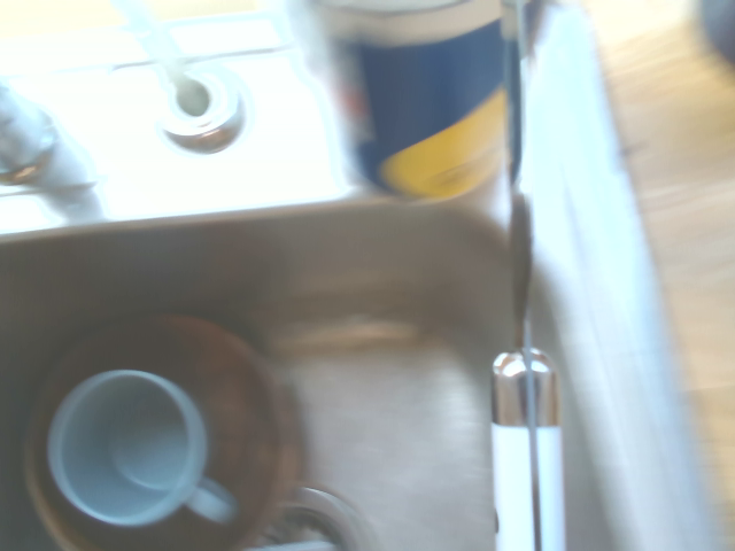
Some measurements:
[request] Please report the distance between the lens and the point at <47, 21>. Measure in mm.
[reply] 594 mm
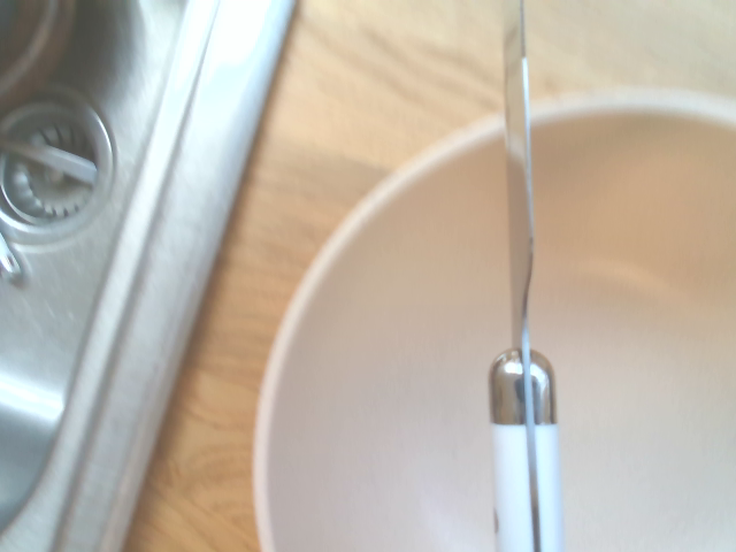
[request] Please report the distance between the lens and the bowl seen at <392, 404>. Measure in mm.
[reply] 245 mm
